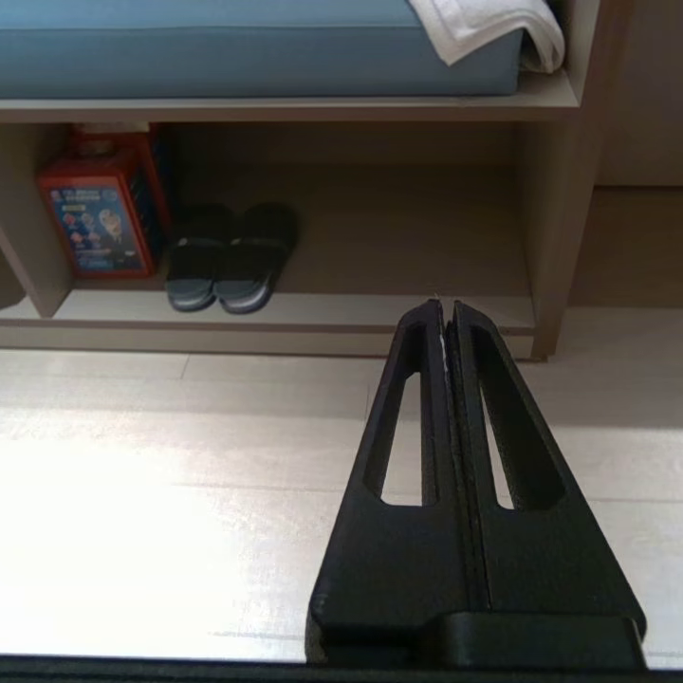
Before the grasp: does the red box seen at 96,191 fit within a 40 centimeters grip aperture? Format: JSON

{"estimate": true}

